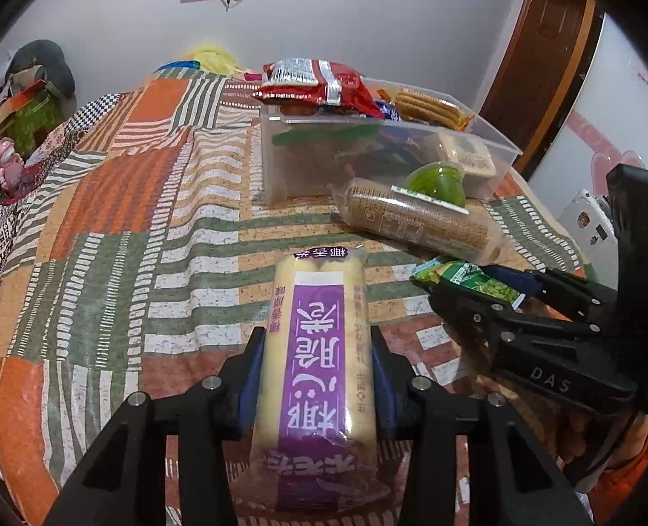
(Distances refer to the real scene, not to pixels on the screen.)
d(point (186,81), point (400,459)) - 758 mm
farther from viewpoint the purple-label wafer pack at pixel (318,375) vs the patchwork blanket at pixel (105,230) - The patchwork blanket
point (410,430) range from camera - 65 mm
point (114,359) range from camera - 122 mm
point (228,100) depth - 434 mm
dist point (348,197) to the purple-label wafer pack at pixel (318,375) - 121 mm
point (337,295) distance from lens - 113 mm
